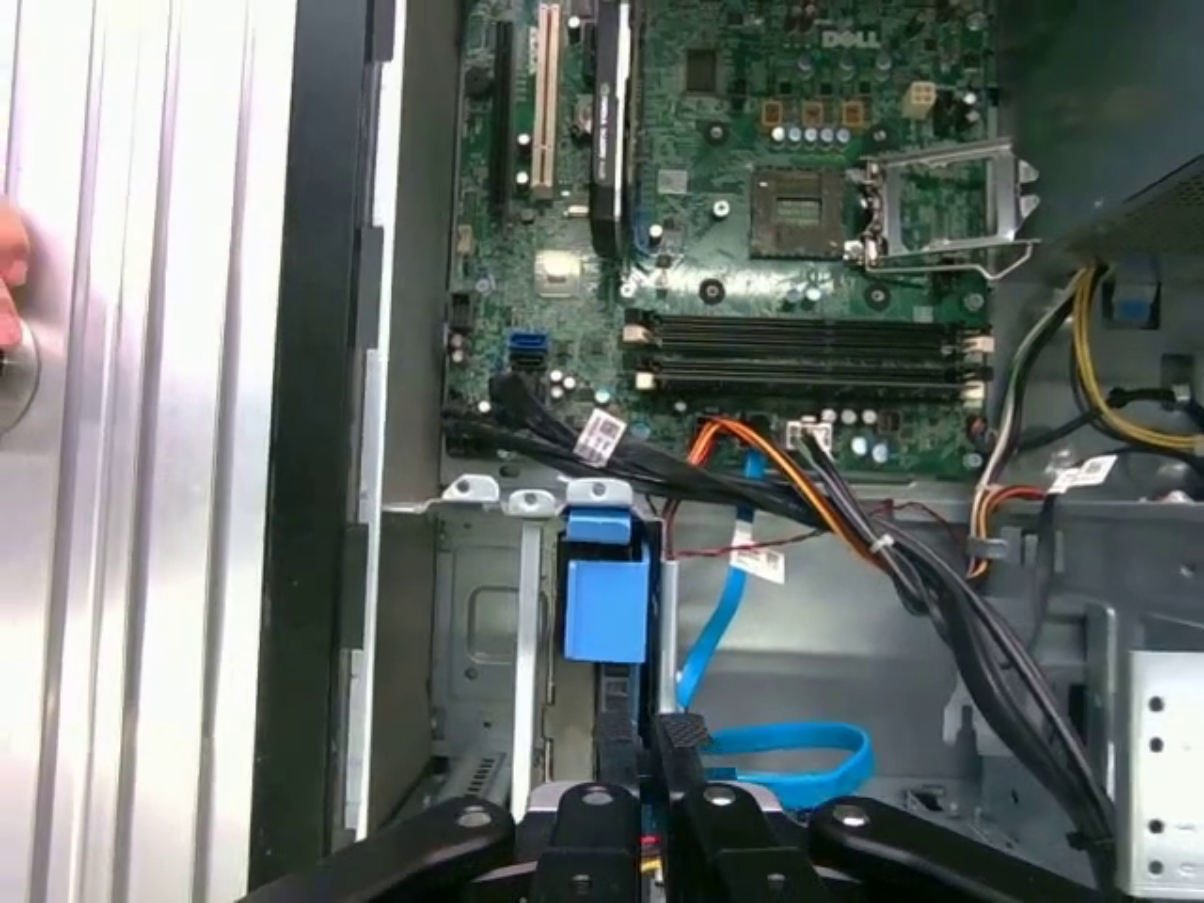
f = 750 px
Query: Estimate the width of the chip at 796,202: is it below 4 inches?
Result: yes
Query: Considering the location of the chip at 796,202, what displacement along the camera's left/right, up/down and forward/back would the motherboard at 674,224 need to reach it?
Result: right: 2.2 inches, up: 0.4 inches, back: 0.1 inches
